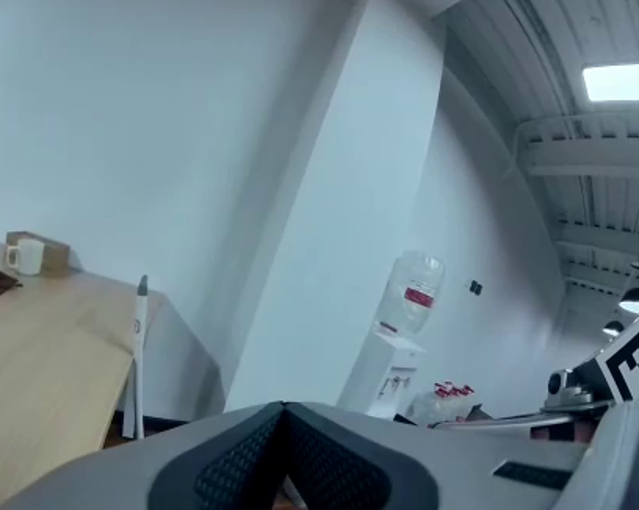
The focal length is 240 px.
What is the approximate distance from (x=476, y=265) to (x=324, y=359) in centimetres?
174.3

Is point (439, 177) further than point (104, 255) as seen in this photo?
Yes

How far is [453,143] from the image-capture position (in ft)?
5.31

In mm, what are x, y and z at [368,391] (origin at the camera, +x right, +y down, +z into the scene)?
(271, 703, 1100)

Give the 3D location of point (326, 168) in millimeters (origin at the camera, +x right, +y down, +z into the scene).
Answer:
(29, -316, 846)

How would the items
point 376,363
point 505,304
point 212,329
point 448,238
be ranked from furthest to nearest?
point 505,304
point 448,238
point 376,363
point 212,329

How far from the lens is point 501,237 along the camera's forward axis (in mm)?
2136

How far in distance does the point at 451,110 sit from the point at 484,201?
81.7cm

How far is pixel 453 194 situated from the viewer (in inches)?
65.66

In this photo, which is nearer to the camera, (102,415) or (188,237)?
(102,415)

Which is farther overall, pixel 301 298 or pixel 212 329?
pixel 212 329

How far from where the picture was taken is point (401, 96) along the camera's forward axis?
3.249ft

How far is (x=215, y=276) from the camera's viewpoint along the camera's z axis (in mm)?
927

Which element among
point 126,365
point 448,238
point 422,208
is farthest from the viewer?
point 448,238

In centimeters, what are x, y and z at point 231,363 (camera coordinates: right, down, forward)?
(-34.9, 43.3, 83.4)

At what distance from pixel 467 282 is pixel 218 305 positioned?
1968 mm

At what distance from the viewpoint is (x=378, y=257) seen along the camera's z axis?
1005 mm

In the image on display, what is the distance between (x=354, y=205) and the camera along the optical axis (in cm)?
91.9

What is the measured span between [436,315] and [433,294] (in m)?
0.65

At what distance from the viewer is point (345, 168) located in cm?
88.4

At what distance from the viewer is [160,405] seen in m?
0.84

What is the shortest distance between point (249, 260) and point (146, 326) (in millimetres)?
528

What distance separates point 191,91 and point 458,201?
1.82 meters
